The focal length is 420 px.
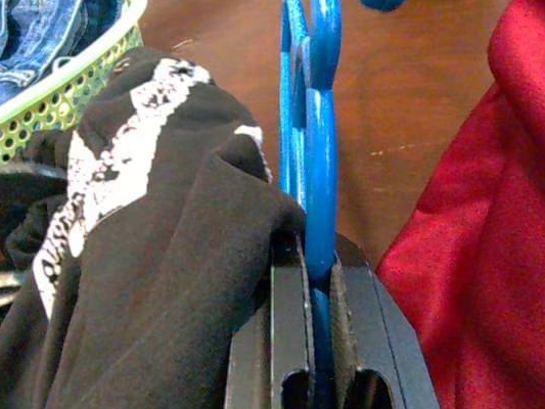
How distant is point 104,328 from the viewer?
8.8 centimetres

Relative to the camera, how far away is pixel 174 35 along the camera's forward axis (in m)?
0.527

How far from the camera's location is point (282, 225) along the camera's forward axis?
0.090 meters

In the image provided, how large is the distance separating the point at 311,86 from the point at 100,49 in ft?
0.829

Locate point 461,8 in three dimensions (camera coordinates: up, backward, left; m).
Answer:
(0.150, -0.307, -0.145)

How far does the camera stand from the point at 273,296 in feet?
0.242

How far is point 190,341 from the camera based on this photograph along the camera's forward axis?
0.071m

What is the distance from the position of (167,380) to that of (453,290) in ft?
0.363

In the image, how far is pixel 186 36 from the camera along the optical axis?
1.663 ft

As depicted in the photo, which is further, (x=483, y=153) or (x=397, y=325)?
(x=483, y=153)

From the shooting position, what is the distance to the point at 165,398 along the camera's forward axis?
0.068 m

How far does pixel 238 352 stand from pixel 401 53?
28.0cm

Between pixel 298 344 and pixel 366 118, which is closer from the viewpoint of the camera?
pixel 298 344

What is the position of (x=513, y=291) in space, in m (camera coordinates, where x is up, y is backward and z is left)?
(-0.025, -0.117, -0.068)

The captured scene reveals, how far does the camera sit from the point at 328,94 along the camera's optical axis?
8.8cm

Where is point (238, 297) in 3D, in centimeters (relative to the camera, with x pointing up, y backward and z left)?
(-1.7, -7.6, 0.6)

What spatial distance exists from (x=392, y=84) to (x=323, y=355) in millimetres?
234

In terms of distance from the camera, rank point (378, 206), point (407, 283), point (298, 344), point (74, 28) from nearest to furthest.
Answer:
1. point (298, 344)
2. point (407, 283)
3. point (378, 206)
4. point (74, 28)

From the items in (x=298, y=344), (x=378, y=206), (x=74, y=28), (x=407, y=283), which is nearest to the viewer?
(x=298, y=344)

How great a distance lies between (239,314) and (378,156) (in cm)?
18.0

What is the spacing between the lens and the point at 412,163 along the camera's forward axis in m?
0.223

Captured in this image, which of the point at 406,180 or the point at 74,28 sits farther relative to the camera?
the point at 74,28

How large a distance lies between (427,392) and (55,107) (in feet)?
0.985
